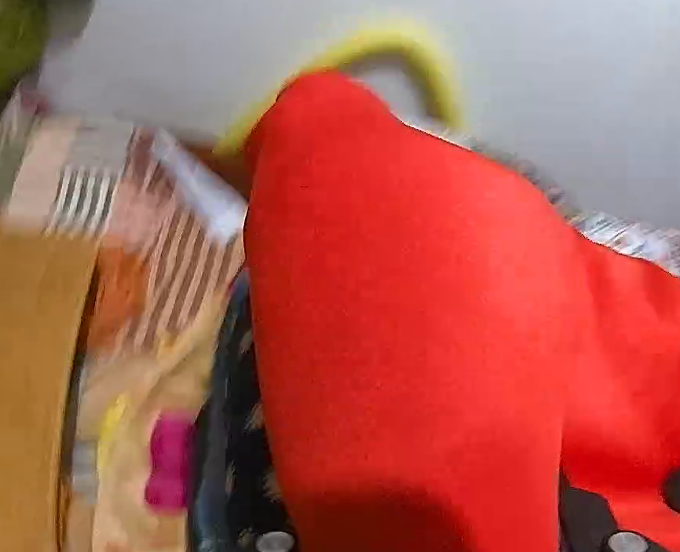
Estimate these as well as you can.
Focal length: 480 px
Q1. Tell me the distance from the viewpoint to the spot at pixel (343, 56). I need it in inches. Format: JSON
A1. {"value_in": 43.4}

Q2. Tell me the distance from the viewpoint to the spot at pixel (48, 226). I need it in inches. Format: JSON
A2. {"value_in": 22.0}

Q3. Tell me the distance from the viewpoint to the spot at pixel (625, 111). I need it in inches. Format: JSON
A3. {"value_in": 43.8}

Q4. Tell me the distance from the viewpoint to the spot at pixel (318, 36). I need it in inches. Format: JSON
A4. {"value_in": 42.6}

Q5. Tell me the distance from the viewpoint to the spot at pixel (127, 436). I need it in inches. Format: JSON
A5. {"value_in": 14.9}

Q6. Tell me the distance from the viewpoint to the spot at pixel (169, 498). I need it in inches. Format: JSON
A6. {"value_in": 13.5}

